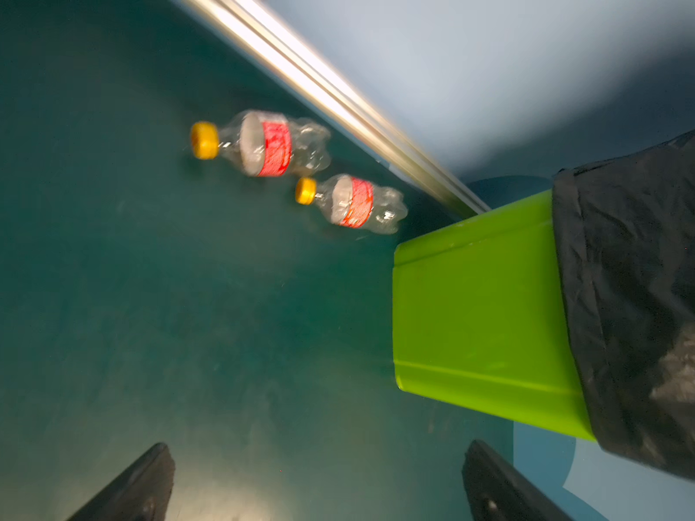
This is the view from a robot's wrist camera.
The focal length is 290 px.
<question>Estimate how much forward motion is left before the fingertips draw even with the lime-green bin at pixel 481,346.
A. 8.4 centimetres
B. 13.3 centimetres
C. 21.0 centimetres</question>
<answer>C</answer>
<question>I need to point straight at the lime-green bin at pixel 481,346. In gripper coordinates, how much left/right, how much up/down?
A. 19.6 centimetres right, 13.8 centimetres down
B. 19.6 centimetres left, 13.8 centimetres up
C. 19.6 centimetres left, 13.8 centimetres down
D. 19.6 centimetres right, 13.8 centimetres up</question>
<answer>A</answer>
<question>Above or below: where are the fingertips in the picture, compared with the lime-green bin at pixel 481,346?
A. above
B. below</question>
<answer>B</answer>
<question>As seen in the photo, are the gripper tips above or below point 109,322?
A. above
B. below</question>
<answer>B</answer>
